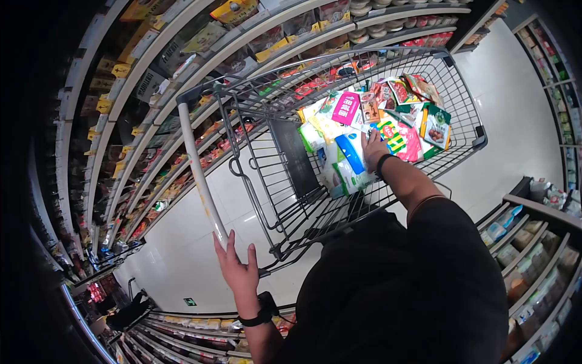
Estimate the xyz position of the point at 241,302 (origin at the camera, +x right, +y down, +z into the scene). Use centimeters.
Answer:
(-15.4, 25.0, 33.2)

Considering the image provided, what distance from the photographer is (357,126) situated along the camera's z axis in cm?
61.8

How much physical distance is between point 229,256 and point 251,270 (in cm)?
5.6

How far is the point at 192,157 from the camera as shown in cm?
36.2

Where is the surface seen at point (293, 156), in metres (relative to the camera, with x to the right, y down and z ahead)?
(-0.060, -0.101, 0.584)

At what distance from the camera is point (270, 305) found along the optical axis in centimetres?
39.5

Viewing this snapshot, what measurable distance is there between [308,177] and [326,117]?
234 mm

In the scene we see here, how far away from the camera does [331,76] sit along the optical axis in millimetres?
1003

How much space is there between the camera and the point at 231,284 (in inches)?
13.35

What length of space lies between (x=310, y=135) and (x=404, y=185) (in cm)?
45.9

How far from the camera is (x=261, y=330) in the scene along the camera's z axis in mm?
314

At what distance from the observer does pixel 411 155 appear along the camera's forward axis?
2.017 ft

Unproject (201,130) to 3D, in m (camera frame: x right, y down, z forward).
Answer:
(-0.652, -0.340, 0.917)

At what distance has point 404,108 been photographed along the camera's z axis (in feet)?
1.871

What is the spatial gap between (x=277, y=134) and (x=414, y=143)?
49.5cm

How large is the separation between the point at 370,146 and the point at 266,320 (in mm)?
574

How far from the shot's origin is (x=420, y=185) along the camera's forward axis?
29.1 centimetres

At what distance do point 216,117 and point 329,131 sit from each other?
68.4 cm
